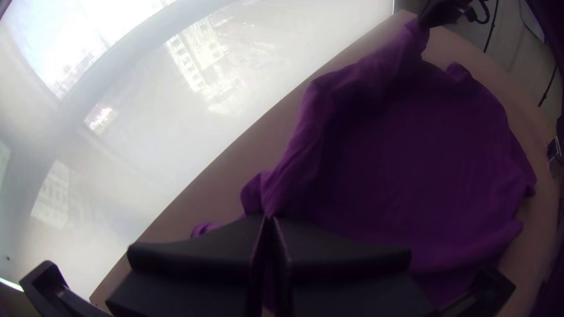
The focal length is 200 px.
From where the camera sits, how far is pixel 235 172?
275 millimetres

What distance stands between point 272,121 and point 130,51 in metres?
0.25

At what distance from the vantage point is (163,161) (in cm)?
37.4

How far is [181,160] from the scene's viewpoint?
40.3 centimetres

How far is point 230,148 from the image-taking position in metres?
0.30

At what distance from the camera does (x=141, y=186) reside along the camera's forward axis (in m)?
0.36

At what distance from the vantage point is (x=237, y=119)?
1.465 feet

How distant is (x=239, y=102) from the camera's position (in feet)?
1.40

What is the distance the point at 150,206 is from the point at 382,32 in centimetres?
70.3

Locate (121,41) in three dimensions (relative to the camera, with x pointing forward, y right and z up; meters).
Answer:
(0.201, -0.216, 0.180)

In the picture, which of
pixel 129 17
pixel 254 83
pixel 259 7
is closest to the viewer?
pixel 129 17

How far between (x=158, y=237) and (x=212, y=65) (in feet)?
1.02

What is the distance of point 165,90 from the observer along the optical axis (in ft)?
0.99

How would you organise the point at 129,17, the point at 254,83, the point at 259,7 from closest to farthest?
the point at 129,17 < the point at 259,7 < the point at 254,83

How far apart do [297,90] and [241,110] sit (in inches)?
6.38

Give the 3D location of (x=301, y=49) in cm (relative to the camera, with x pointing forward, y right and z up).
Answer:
(44.8, 8.4, 28.4)

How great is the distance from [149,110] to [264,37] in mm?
276

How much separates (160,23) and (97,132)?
0.20 metres

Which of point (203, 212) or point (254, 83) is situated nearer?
point (203, 212)

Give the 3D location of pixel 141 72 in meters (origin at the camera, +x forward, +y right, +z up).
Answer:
(0.255, -0.201, 0.144)

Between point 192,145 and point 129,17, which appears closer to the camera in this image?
point 129,17

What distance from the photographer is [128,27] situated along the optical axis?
0.20 meters

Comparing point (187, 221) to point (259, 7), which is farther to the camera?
point (259, 7)
